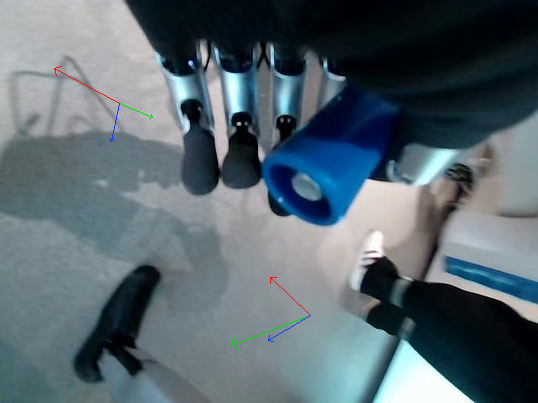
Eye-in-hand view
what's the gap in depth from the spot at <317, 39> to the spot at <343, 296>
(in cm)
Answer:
~104.2 cm
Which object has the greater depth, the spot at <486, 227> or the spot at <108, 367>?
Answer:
the spot at <108, 367>
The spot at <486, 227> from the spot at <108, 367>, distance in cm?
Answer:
~54.7 cm
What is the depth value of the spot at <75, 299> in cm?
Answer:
~42.2 cm
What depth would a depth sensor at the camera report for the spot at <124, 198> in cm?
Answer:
~44.3 cm
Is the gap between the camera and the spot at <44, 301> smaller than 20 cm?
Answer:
no
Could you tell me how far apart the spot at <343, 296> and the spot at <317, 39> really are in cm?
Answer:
~114.3 cm
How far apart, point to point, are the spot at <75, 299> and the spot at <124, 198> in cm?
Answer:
~17.8 cm
